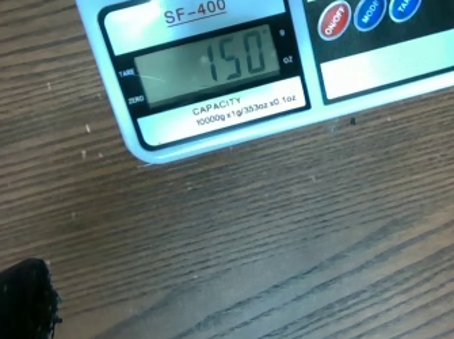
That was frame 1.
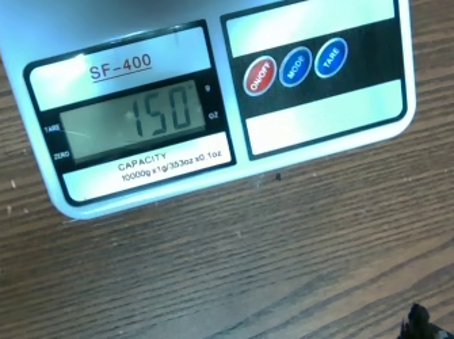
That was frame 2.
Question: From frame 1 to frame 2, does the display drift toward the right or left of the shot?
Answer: left

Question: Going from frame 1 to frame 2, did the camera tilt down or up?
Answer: up

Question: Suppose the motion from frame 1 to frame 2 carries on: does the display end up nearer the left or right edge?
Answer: left

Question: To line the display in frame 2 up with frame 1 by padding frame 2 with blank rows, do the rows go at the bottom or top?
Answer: bottom

